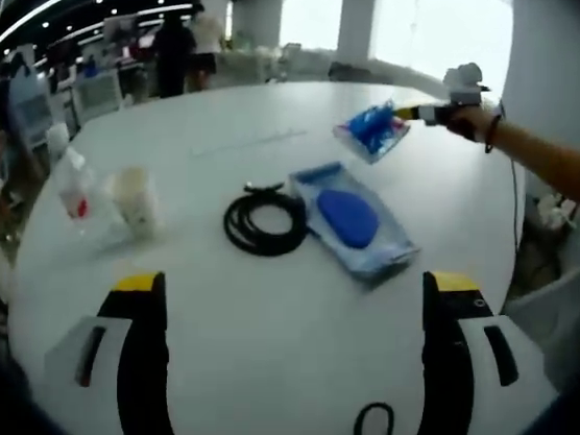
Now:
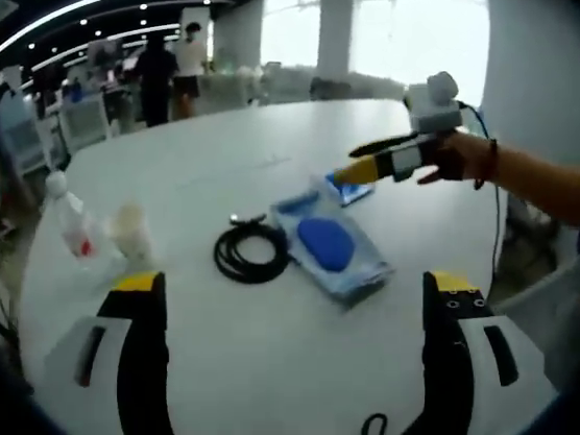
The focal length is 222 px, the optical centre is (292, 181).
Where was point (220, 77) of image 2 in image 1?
[238, 56]
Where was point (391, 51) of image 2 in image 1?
[413, 40]
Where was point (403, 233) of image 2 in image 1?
[426, 214]
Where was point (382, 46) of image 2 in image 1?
[403, 34]
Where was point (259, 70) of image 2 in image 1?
[277, 51]
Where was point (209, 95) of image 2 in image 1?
[225, 72]
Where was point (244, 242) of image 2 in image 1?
[258, 210]
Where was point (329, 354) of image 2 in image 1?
[347, 340]
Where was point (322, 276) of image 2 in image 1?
[344, 253]
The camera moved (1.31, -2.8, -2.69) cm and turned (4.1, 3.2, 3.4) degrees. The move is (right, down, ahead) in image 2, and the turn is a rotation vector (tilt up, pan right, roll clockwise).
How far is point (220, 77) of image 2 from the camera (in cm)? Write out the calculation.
In image 1: (238, 56)
Lens distortion: too large to triangulate
Depth by eye ≈ 170.6 cm
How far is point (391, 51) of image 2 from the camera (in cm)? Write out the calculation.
In image 1: (413, 40)
Lens distortion: too large to triangulate
Depth by eye ≈ 201.7 cm
